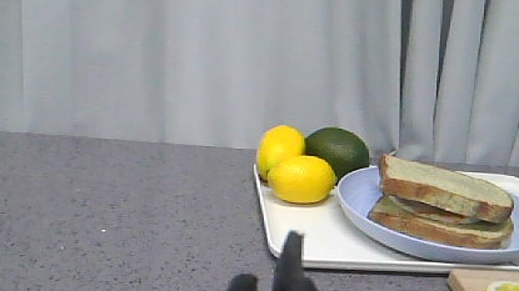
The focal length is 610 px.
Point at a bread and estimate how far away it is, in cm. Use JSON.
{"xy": [457, 192], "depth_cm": 62.5}
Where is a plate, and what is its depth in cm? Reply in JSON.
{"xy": [359, 186], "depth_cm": 72.7}
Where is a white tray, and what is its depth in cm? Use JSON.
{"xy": [334, 245], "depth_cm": 62.6}
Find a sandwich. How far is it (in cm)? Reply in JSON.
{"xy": [432, 202], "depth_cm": 62.4}
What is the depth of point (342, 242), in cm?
63.4
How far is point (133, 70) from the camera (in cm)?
83.1
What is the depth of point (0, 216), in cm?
60.7
